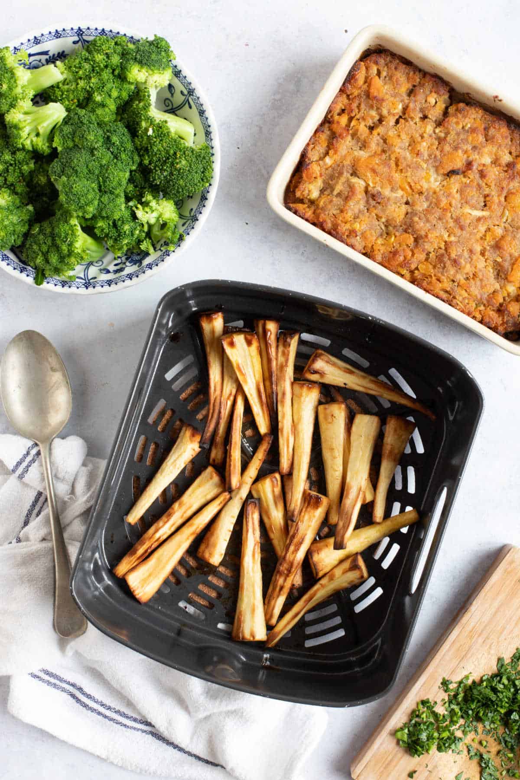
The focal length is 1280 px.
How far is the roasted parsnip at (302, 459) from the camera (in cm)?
86.3
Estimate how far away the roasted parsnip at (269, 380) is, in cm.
86.0
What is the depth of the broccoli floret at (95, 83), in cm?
82.6
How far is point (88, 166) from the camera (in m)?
0.820
